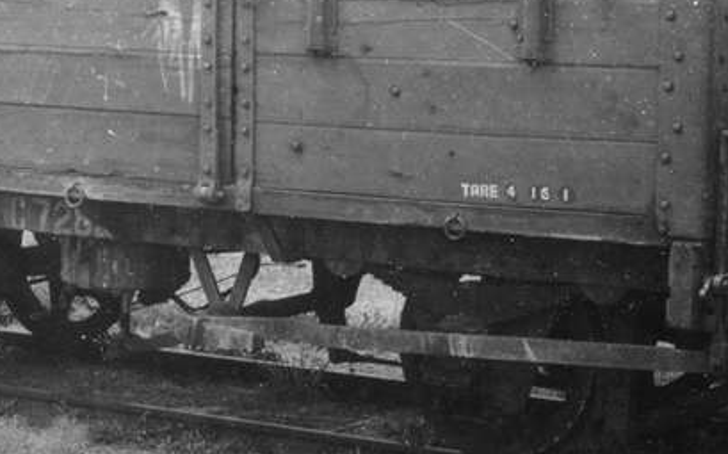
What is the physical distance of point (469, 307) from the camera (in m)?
6.86

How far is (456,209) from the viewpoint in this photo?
6.49 m

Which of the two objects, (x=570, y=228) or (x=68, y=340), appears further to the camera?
(x=68, y=340)

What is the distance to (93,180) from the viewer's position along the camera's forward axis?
726 centimetres

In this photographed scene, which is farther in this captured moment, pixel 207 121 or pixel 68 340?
pixel 68 340

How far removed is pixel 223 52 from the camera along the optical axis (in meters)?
6.85

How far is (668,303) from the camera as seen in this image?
6.16 metres

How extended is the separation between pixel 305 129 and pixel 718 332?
1.85m

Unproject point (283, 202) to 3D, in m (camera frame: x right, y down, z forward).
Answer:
(-0.34, -0.11, 6.85)

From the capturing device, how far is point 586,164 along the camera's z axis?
6241mm

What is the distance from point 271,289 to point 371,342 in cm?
402

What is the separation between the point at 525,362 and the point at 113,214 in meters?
2.09

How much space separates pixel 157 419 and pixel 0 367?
59.3 inches

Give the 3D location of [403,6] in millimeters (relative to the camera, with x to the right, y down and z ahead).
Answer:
(157, -884, 6483)

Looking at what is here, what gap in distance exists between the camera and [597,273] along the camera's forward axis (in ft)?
21.4

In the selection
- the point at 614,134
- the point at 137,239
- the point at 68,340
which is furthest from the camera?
the point at 68,340

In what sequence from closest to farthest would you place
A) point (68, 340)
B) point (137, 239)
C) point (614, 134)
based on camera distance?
point (614, 134), point (137, 239), point (68, 340)

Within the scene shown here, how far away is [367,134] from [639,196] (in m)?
1.15

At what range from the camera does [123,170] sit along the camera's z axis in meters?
7.19

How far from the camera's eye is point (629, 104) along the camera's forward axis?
6.14m

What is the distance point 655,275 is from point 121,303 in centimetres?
309

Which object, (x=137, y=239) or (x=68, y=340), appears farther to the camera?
(x=68, y=340)

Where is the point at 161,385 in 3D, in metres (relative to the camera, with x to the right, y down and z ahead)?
(-1.07, 0.83, 8.53)
